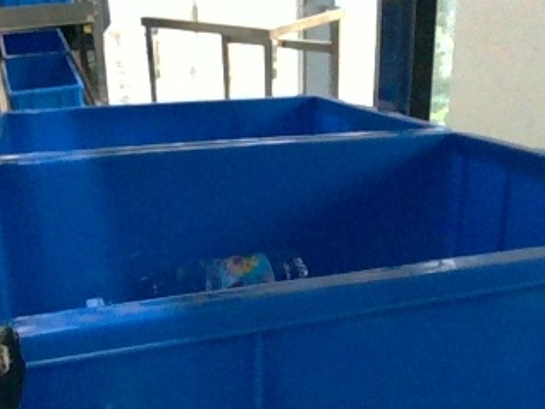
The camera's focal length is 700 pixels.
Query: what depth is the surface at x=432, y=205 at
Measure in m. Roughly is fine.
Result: 0.72 m
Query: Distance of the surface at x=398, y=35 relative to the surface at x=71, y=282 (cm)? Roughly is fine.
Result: 49 cm
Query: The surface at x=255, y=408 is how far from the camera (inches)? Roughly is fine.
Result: 12 in
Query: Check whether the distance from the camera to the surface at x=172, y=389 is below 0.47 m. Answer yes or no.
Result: Yes
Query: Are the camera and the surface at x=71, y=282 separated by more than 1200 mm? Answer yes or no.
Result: No
